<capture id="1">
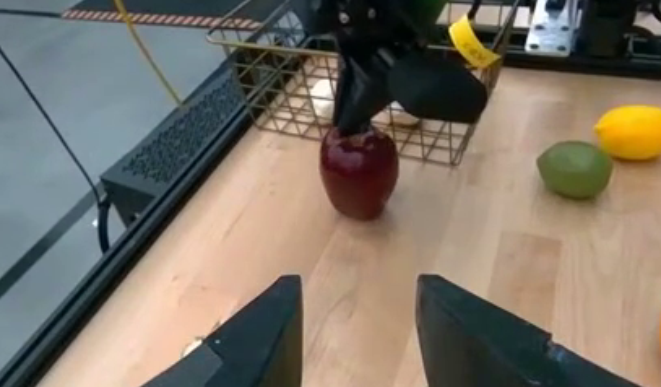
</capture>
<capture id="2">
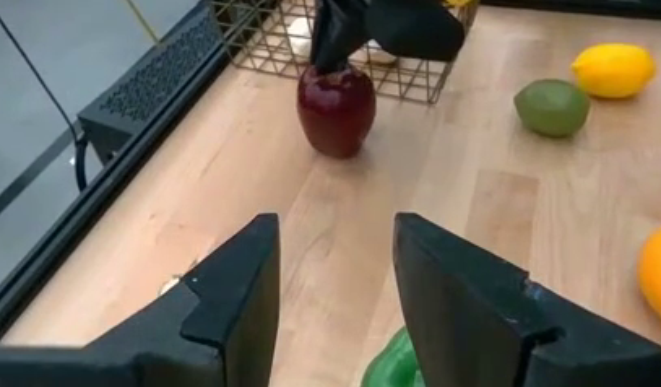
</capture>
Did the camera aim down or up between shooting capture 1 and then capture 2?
down

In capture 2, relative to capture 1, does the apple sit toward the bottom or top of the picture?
top

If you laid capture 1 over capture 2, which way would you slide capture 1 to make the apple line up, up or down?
up

